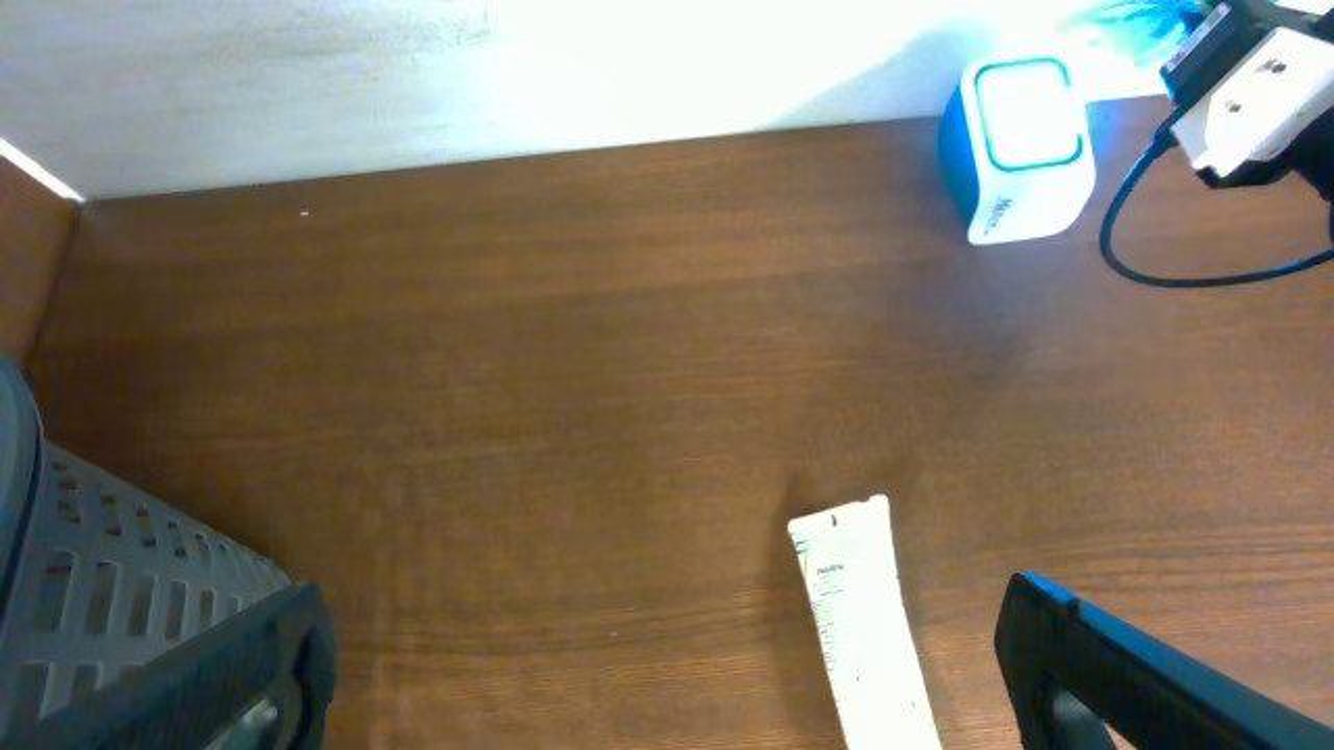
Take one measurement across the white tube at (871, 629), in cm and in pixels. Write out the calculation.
Actual size ~ 5.5 cm
Edges: (819, 641), (904, 623)
Size in pixels = sqrt((904 - 819)**2 + (641 - 623)**2) = 87 px
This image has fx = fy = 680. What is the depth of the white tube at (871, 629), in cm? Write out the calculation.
Depth = focal length * actual size / size in pixels = 680 * 5.5 / 87 = 43.0 cm
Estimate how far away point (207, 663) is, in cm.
7.0
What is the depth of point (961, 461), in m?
0.484
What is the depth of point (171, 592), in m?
0.304
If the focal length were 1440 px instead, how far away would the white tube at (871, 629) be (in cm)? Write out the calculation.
Depth = focal length * actual size / size in pixels = 1440 * 5.5 / 87 = 91.0 cm
